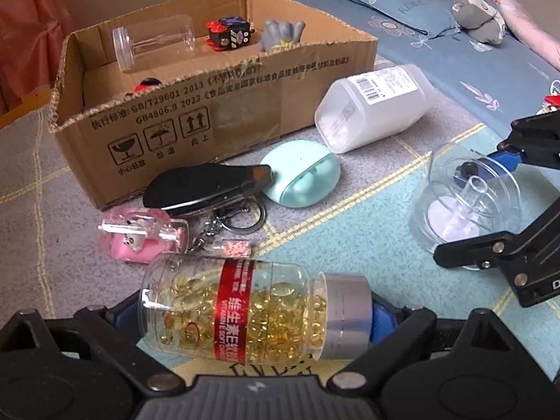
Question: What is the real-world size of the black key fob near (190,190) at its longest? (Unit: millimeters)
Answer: Estimated 86 mm.

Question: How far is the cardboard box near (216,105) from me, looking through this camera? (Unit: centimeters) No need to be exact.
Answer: It's 20 cm away.

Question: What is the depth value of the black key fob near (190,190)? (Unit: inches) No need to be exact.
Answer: Roughly 8 in.

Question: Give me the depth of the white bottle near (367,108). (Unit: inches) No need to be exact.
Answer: It's about 8 in away.

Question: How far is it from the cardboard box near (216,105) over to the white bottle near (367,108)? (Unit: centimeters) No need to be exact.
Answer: Around 10 cm, point to point.

